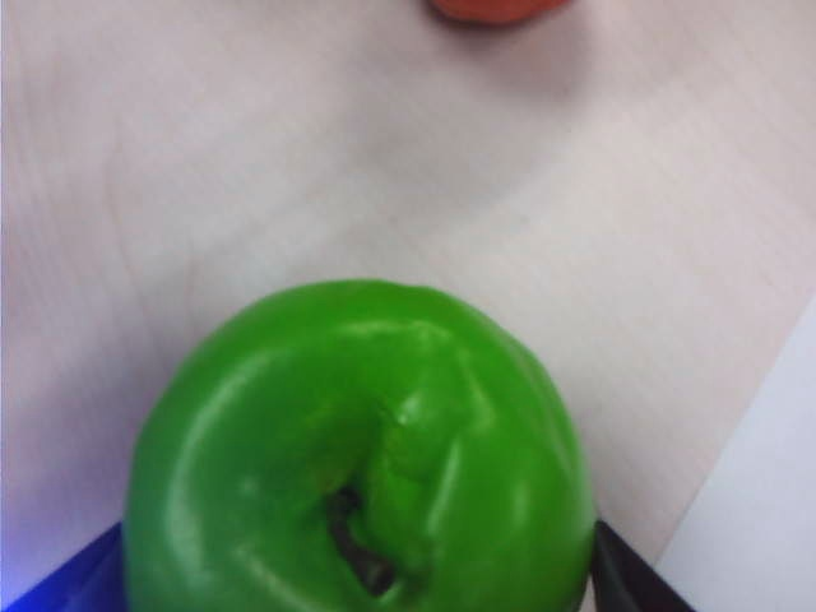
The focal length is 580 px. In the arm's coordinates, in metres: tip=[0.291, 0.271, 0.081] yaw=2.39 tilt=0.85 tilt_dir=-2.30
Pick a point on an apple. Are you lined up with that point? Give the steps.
Apple: pixel (357, 448)
Spot straight below the gripper: (361, 529)
Gap right in the picture ≈ 0.000 m
Gap up in the picture ≈ 0.013 m
Picture right, in the arm's axes = (cos(yaw), sin(yaw)) = (cos(2.39), sin(2.39)) = (-0.731, 0.683)
Picture up, in the arm's axes = (-sin(yaw), cos(yaw)) = (-0.683, -0.731)
Move = gap right * picture right + gap up * picture up = 0.000 * (-0.731, 0.683) + 0.013 * (-0.683, -0.731) = (-0.009, -0.010) m
Target = tip + move = (0.291, 0.271) + (-0.009, -0.010) = (0.282, 0.261) m
Length of the move = sqrt((-0.009)^2 + (-0.010)^2) = 0.013 m
Lined up (within 0.02 m)? 0.013 < 0.02, so yes
